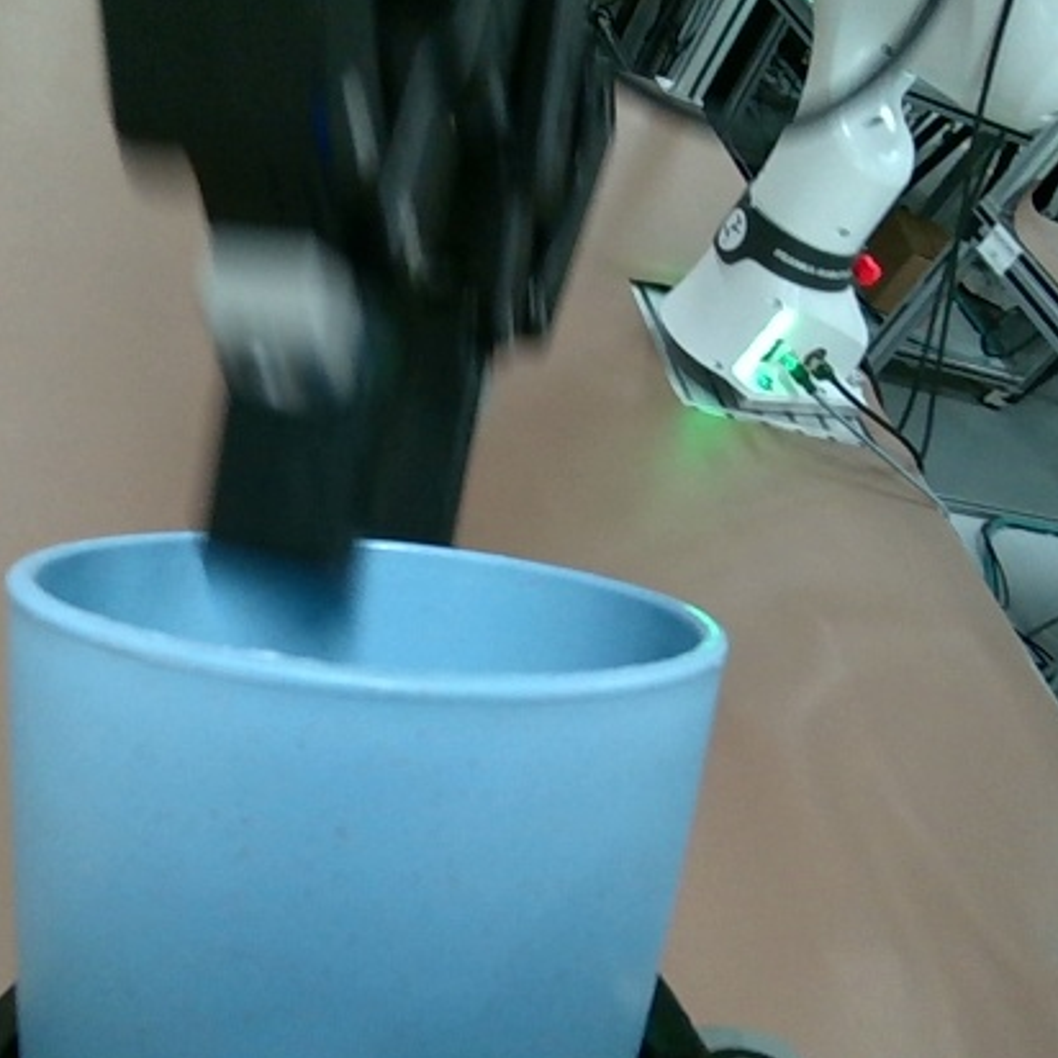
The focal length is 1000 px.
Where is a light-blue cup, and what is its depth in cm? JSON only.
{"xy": [347, 841], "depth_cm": 8.7}
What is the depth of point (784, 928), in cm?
56.2
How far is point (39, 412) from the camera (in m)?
0.629
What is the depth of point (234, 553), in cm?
14.1
